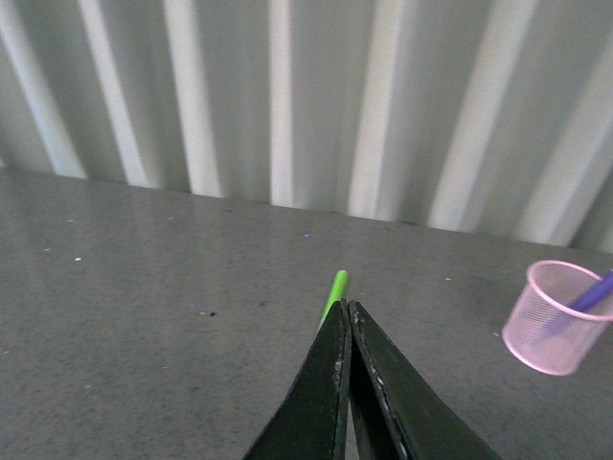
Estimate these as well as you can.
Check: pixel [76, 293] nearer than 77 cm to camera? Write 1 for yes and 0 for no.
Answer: 1
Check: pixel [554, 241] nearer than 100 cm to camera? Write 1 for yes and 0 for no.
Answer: 1
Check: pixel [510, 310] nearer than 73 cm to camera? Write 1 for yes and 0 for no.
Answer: 1
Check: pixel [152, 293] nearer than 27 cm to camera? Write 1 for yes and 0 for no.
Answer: 0
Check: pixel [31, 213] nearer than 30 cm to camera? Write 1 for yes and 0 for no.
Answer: 0
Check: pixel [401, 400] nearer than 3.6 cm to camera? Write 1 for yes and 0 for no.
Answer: 0
